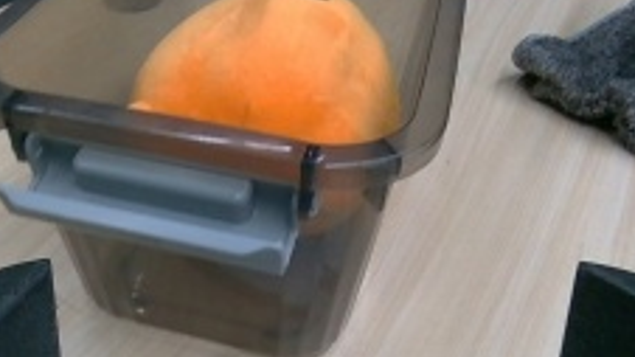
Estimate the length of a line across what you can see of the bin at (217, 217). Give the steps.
True size ≈ 13.4 cm
Edges: (9, 136), (442, 136)
Size in pixels = 442 − 9 = 433 px
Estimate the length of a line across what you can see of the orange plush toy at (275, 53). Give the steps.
True size ≈ 10.6 cm
Edges: (170, 33), (390, 75)
Size in pixels = √((390 − 170)² + (75 − 33)²) = 224 px
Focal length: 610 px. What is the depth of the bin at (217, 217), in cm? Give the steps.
Distance = focal length × true size ÷ size in pixels = 610 × 13.4 ÷ 433 = 18.9 cm
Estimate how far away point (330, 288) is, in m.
0.228
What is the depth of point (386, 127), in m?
0.280
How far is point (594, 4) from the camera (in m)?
0.536
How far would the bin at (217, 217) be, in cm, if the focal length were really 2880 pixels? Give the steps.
Distance = focal length × true size ÷ size in pixels = 2880 × 13.4 ÷ 433 = 89.1 cm
